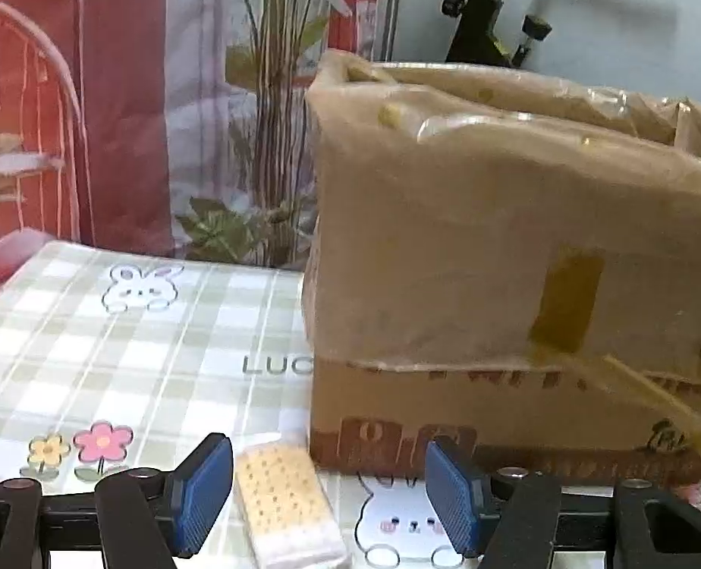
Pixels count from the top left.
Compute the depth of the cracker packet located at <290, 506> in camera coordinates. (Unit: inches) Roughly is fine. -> 12 in
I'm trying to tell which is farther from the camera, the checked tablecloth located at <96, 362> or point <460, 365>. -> the checked tablecloth located at <96, 362>
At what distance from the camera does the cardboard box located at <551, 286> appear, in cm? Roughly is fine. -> 26 cm
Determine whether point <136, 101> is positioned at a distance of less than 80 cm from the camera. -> yes
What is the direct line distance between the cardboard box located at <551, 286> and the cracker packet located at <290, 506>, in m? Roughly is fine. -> 0.18 m
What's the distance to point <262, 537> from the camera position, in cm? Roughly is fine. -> 28 cm
